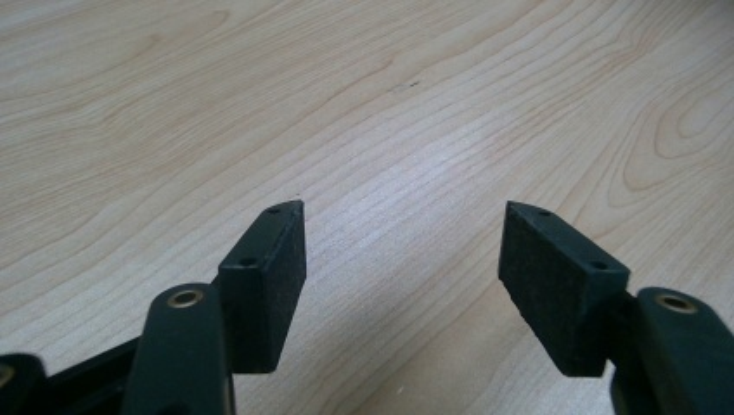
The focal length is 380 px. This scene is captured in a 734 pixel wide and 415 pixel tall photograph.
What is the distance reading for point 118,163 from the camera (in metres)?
0.163

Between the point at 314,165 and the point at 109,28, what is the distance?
0.153m

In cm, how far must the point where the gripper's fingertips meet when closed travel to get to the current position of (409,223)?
4.1

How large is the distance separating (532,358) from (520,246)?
0.196ft

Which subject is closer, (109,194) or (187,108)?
(109,194)

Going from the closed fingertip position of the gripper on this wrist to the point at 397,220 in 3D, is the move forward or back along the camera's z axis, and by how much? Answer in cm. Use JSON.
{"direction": "forward", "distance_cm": 4.1}

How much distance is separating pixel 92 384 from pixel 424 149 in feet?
0.480

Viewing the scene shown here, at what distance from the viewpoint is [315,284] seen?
0.457 ft

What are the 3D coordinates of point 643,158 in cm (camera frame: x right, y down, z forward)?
(13.2, -2.4, 17.8)

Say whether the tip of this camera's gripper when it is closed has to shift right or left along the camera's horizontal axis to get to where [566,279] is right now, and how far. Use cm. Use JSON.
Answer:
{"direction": "right", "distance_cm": 3.0}

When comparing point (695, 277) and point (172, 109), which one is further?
point (172, 109)

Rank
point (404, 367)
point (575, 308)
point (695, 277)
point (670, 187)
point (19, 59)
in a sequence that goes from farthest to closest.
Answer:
point (19, 59), point (670, 187), point (695, 277), point (404, 367), point (575, 308)

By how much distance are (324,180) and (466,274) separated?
0.070m

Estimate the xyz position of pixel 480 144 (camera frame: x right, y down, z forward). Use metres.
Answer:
(0.054, -0.030, 0.178)

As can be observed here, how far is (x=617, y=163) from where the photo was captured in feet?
0.576

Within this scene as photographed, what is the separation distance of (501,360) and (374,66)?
155mm

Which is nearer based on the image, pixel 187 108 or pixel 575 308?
pixel 575 308

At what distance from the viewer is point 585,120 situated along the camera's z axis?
18.9 centimetres

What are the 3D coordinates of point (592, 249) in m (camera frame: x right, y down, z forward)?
(0.045, 0.008, 0.074)

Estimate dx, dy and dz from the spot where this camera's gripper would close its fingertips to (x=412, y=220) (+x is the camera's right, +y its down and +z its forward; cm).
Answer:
(0.9, -0.2, 4.2)

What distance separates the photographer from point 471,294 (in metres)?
0.140

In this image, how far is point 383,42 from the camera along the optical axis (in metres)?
0.215

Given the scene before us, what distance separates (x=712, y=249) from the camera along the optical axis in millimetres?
153

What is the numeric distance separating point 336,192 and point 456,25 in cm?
14.0

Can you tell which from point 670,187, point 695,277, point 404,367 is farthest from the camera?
point 670,187

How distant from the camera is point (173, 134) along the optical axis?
0.173m

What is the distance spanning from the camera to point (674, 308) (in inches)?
2.44
